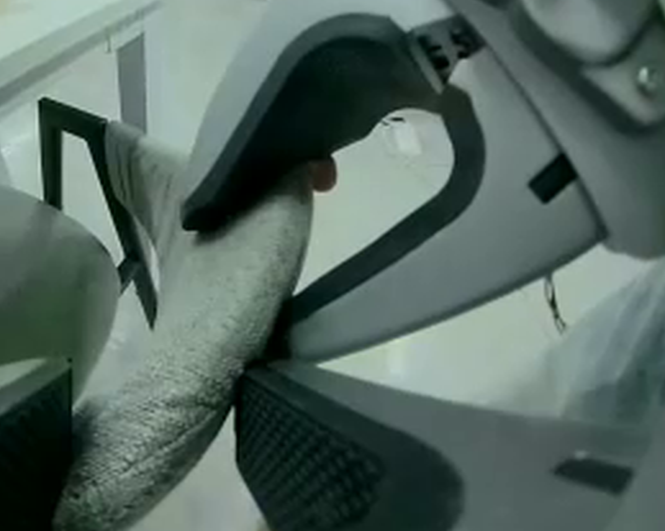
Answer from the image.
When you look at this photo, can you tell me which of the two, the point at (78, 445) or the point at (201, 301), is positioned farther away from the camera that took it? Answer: The point at (201, 301).
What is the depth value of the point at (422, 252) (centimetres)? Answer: 9.8 cm.
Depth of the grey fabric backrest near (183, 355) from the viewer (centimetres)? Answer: 9.6 cm.
